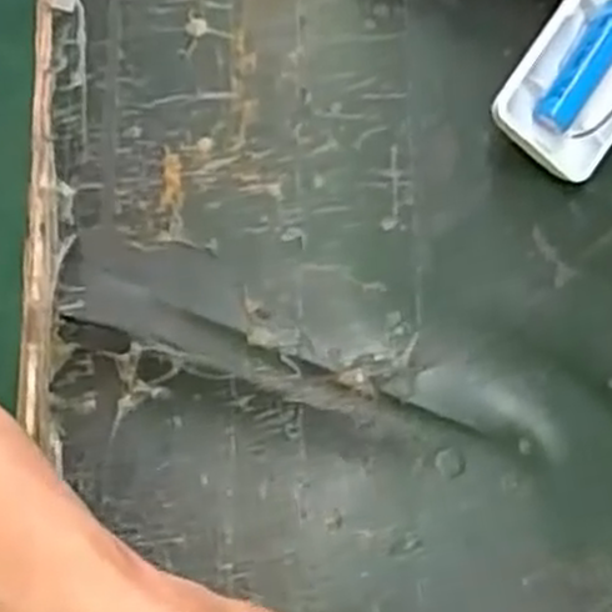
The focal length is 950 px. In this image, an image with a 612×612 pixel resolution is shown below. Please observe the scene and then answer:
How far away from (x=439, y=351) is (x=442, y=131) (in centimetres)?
8.6

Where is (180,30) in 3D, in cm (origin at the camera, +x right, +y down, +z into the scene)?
(-5.0, -10.6, 38.5)

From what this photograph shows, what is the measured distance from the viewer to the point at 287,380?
1.080ft

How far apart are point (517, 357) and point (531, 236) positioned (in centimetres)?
4.7

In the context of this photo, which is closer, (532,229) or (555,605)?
(555,605)

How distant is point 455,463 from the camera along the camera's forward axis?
1.059ft

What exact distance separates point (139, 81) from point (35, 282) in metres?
0.090

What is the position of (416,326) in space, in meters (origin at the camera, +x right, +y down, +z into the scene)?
(0.039, 0.008, 0.340)

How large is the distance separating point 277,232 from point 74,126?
90 millimetres

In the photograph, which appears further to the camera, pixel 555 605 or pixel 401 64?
pixel 401 64

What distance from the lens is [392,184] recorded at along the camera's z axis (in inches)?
14.13

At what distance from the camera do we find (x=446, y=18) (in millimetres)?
388

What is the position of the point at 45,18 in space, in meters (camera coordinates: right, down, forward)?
(-0.103, -0.112, 0.388)

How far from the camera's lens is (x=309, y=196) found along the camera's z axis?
359 millimetres

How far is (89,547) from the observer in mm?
226

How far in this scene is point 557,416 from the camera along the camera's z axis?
0.329 metres

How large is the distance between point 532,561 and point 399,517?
47 millimetres

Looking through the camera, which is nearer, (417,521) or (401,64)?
(417,521)

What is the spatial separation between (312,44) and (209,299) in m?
0.113

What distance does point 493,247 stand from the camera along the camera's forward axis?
0.351m

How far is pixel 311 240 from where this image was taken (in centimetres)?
35.3
